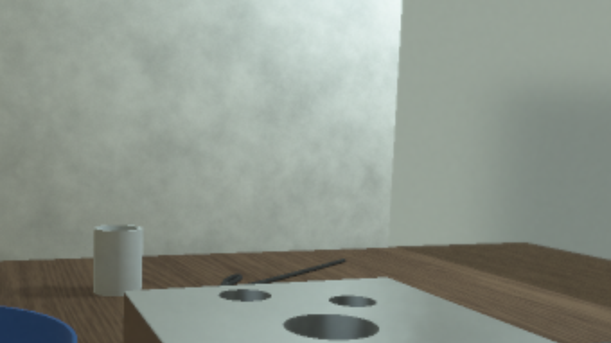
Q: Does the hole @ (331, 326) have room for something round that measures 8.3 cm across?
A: No
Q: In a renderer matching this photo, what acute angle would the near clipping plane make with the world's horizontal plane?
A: Approx. 88 degrees
